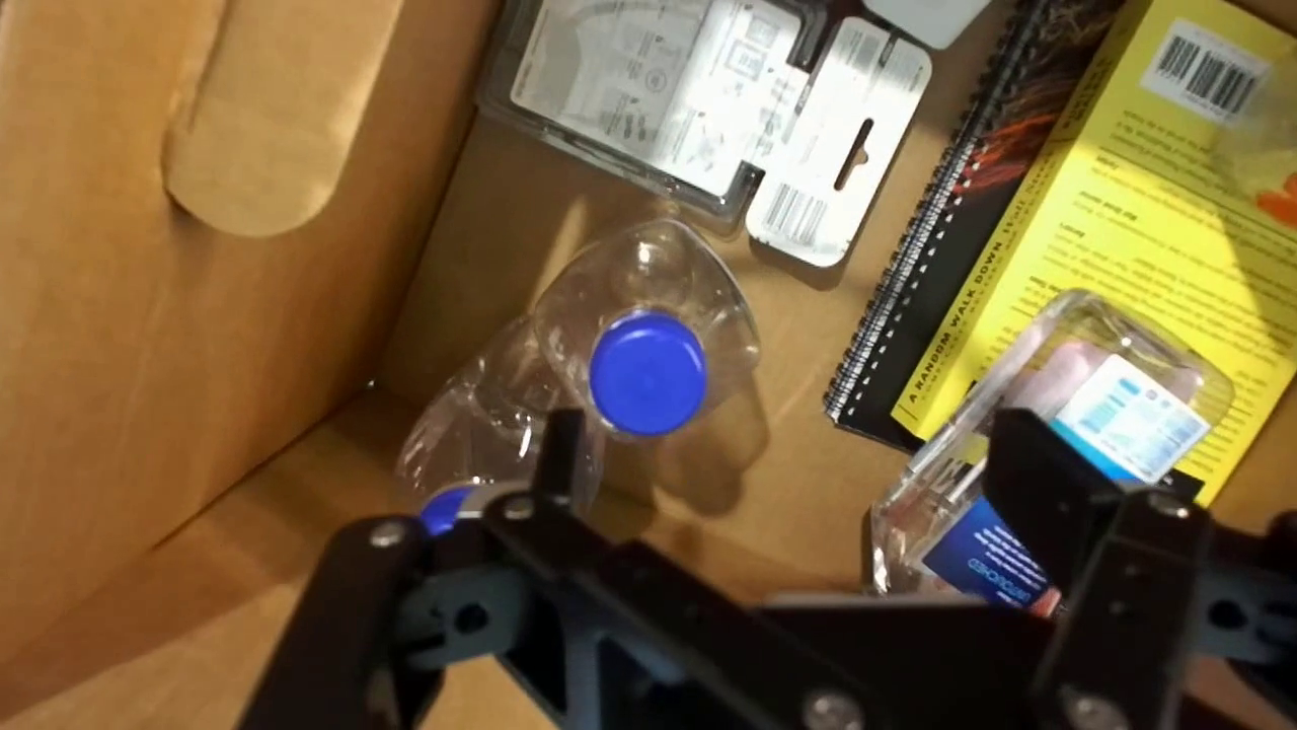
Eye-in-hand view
<question>For an observer opposite the camera and looking at it, does the yellow book appear to the left of the blue cap at (649, 372)?</question>
<answer>Yes.</answer>
<question>If the white card at (649, 92) drifted to the left in the image, would it gain clearance from the spiral notebook?</question>
<answer>Yes.</answer>
<question>With a horizontal ruler's zero at the left edge of the photo, which has the smaller reading, the spiral notebook or the yellow book?</question>
<answer>The spiral notebook.</answer>
<question>With focus locked on the blue cap at (649, 372), does the yellow book sit behind the focus or in front of the focus?</question>
<answer>Behind the focus.</answer>
